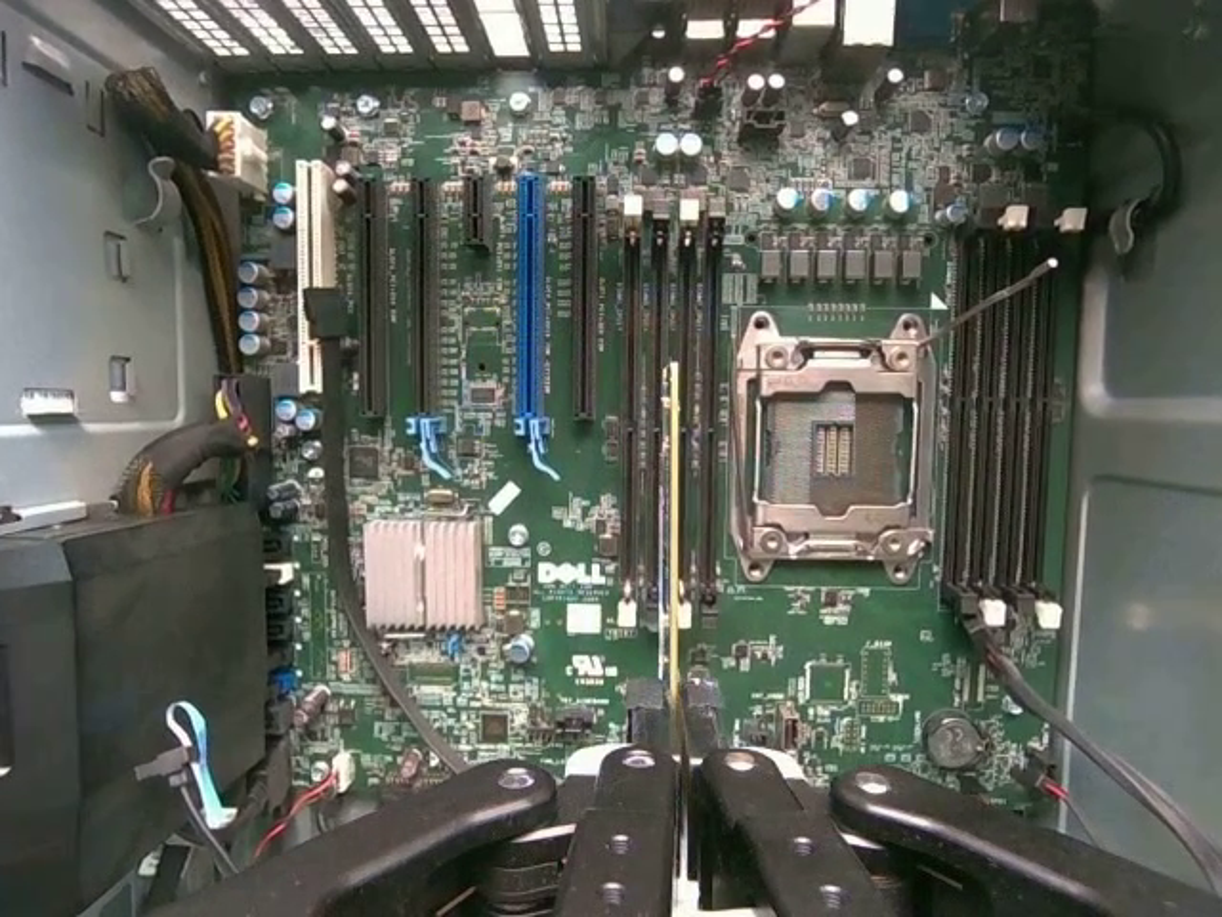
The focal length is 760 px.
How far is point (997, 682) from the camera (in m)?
0.294
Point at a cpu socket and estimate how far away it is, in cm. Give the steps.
Position in the image: (833, 411)
Edges: (833, 339), (833, 558)
Span in the image = 558 - 339 = 219 px
True span ≈ 8.3 cm
Depth = focal length * true span / span in the image = 760 * 8.3 / 219 = 28.8 cm
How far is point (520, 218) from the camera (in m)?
0.281
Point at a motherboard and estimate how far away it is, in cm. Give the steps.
Position in the image: (663, 411)
Edges: (277, 441), (1067, 410)
Span in the image = sqrt((1067 - 277)^2 + (441 - 410)^2) = 791 px
True span ≈ 30.6 cm
Depth = focal length * true span / span in the image = 760 * 30.6 / 791 = 29.4 cm
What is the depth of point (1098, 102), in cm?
27.2
